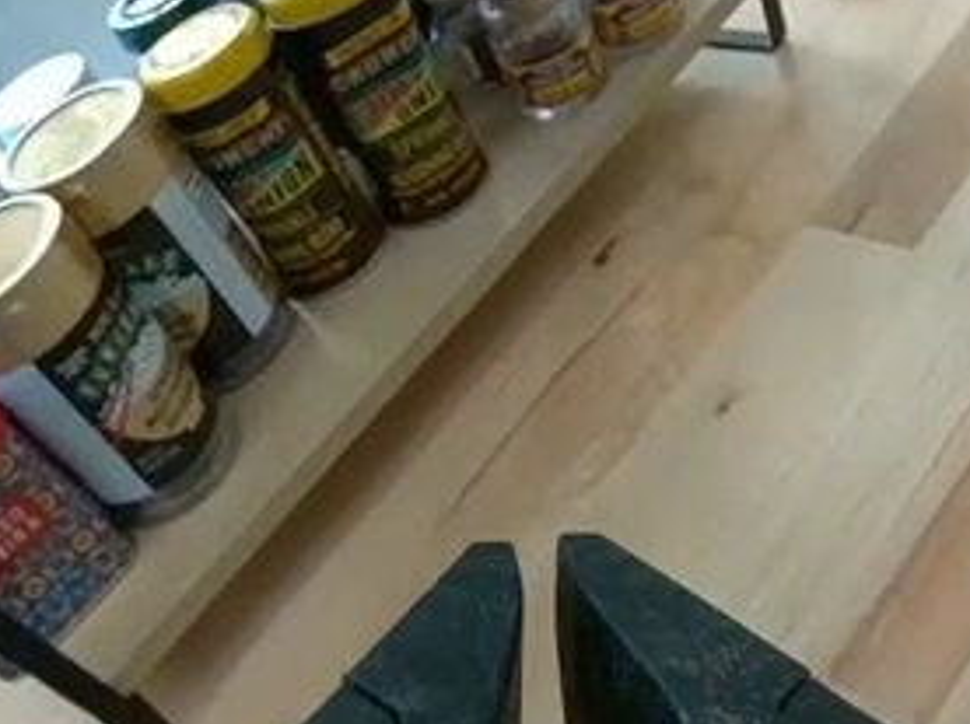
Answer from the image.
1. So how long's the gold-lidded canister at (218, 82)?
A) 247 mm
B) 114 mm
B
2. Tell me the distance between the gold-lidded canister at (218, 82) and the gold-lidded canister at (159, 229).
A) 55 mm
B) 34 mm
A
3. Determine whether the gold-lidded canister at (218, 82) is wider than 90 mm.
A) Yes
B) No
B
